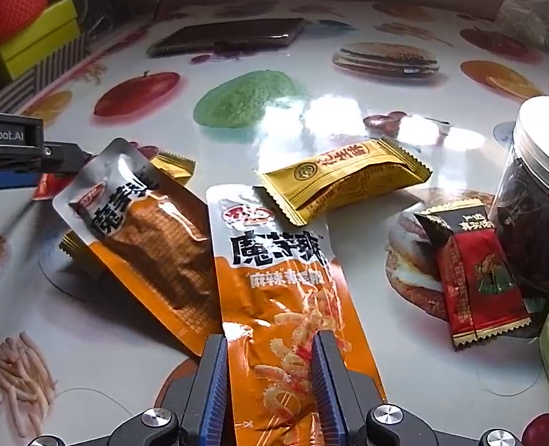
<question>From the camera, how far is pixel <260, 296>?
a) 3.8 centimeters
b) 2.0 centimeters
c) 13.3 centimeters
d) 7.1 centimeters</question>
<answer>c)</answer>
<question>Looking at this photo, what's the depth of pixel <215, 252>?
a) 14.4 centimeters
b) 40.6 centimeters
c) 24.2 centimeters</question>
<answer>a)</answer>
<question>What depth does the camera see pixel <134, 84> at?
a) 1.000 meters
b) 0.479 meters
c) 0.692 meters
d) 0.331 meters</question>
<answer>d)</answer>
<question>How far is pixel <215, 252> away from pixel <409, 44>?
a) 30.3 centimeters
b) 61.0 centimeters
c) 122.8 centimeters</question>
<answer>a)</answer>
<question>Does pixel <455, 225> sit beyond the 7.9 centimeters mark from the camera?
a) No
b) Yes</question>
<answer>b)</answer>
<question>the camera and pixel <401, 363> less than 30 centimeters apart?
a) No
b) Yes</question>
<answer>b)</answer>
